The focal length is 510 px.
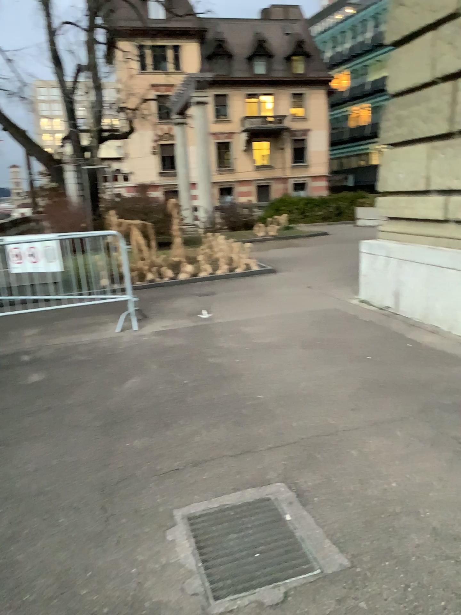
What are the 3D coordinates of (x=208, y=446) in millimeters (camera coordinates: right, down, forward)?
(-120, 851, 2971)

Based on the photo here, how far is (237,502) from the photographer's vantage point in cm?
242

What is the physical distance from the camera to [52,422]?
349 centimetres

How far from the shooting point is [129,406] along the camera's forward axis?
12.0 ft

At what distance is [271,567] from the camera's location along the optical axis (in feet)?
6.56

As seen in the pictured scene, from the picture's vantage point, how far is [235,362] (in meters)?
4.39

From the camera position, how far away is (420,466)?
2568mm

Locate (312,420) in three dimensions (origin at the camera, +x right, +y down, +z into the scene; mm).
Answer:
(517, 749, 3191)

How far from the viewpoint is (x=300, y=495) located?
2432 millimetres

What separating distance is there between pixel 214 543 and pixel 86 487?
0.85m

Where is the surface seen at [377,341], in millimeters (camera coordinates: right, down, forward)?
(1328, 364, 4590)

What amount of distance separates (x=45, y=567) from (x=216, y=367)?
2369 mm

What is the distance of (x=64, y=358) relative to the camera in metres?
4.91

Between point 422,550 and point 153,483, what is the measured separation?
4.32 ft

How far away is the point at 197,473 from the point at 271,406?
3.03 ft

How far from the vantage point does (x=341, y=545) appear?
2.07 m

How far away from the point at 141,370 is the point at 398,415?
87.0 inches

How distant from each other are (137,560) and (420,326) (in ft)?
11.9
